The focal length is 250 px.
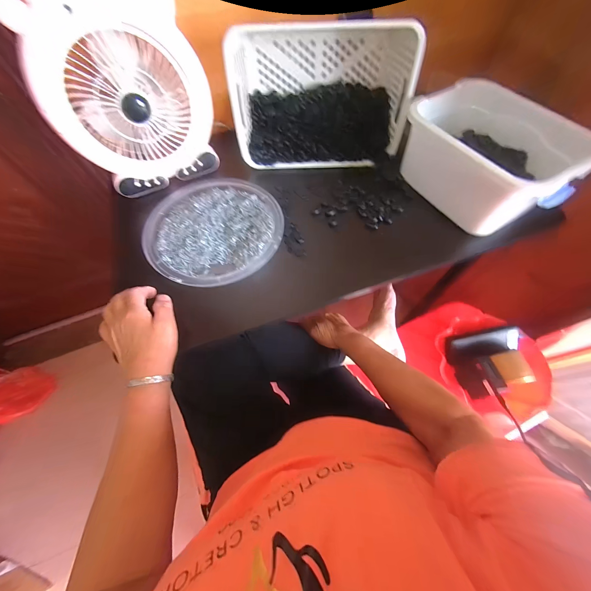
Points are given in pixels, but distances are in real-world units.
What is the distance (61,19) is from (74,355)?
1.224 m

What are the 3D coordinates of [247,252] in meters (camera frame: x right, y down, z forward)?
(-0.081, -0.073, 0.430)

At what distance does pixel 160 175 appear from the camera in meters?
0.497

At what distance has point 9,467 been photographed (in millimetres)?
945

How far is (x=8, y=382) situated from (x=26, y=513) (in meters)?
0.479

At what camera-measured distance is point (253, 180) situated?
0.525 metres

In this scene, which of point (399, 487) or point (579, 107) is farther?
point (579, 107)

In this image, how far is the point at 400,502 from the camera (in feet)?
0.571

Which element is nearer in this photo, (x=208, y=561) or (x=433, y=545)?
(x=433, y=545)

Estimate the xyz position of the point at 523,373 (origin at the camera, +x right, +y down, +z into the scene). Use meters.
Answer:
(0.469, 0.161, 0.524)

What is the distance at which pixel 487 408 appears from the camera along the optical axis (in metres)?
0.524

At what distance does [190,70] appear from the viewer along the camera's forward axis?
1.359ft

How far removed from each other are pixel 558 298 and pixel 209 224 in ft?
2.670

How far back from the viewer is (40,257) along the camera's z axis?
1049mm

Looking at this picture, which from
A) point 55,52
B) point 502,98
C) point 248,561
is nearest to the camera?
point 248,561

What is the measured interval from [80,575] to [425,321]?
0.742 meters

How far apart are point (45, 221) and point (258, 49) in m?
1.026

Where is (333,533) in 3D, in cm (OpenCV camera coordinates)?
(2.6, 16.0, 17.1)

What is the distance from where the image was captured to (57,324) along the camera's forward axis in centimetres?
122.3

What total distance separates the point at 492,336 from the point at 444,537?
0.558 m

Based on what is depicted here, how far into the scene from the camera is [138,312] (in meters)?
0.327

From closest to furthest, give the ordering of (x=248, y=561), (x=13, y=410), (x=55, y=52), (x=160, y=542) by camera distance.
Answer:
(x=248, y=561)
(x=160, y=542)
(x=55, y=52)
(x=13, y=410)

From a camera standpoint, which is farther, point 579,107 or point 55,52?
point 579,107
